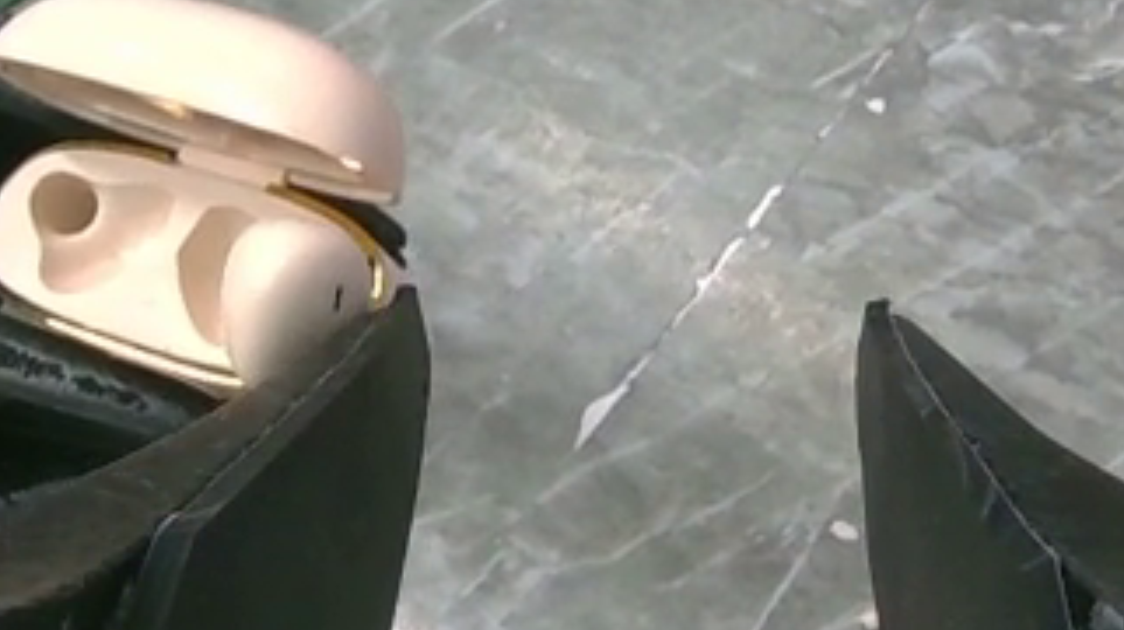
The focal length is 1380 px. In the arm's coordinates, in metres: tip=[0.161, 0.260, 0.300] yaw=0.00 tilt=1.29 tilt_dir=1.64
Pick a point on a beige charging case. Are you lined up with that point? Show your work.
Beige charging case: pixel (183, 250)
Going straight down, the gripper lands at: (878, 611)
Error right in the image ~ -0.052 m
Error up in the image ~ 0.012 m
Image right, in the arm's axes = (cos(yaw), sin(yaw)) = (cos(0.00), sin(0.00)) = (1.000, 0.000)
Image up, in the arm's axes = (-sin(yaw), cos(yaw)) = (0.000, 1.000)
Move = error right * image right + error up * image up = -0.052 * (1.000, 0.000) + 0.012 * (0.000, 1.000) = (-0.052, 0.012) m
Goal = tip + move = (0.161, 0.260) + (-0.052, 0.012) = (0.109, 0.272) m
Distance to move = sqrt((-0.052)**2 + 0.012**2) = 0.053 m
Lined up (within 0.02 m)? 0.053 >= 0.02, so no
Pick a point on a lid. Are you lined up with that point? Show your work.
Lid: pixel (208, 78)
Going straight down, the gripper lands at: (878, 611)
Error right in the image ~ -0.042 m
Error up in the image ~ 0.025 m
Image right, in the arm's axes = (cos(yaw), sin(yaw)) = (cos(0.00), sin(0.00)) = (1.000, 0.000)
Image up, in the arm's axes = (-sin(yaw), cos(yaw)) = (0.000, 1.000)
Move = error right * image right + error up * image up = -0.042 * (1.000, 0.000) + 0.025 * (0.000, 1.000) = (-0.042, 0.025) m
Goal = tip + move = (0.161, 0.260) + (-0.042, 0.025) = (0.119, 0.285) m
Distance to move = sqrt((-0.042)**2 + 0.025**2) = 0.049 m
Lined up (within 0.02 m)? 0.049 >= 0.02, so no
